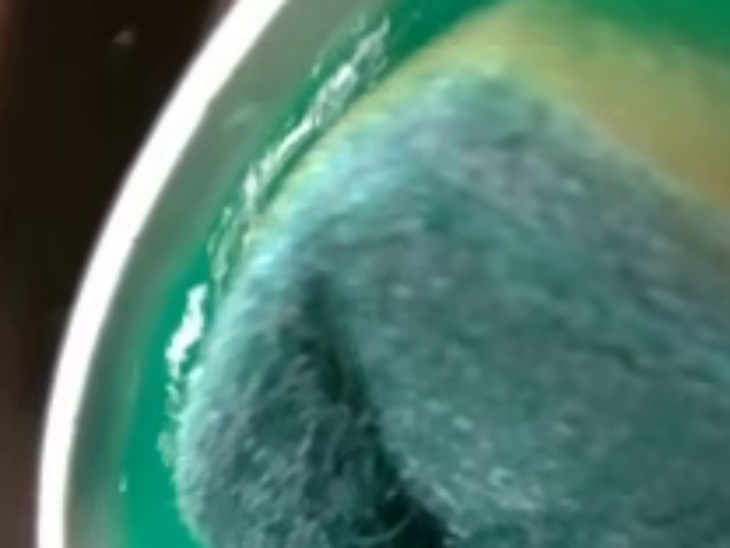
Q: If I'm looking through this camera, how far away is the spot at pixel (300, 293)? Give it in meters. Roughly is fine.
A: Around 0.08 meters.
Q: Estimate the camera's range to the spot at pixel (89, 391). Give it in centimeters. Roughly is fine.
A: Around 10 centimeters.
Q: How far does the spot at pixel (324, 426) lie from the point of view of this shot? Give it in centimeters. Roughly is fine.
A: Around 8 centimeters.
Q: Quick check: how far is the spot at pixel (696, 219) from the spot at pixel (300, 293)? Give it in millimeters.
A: Around 27 millimeters.
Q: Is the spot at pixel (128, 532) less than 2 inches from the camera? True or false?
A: False.
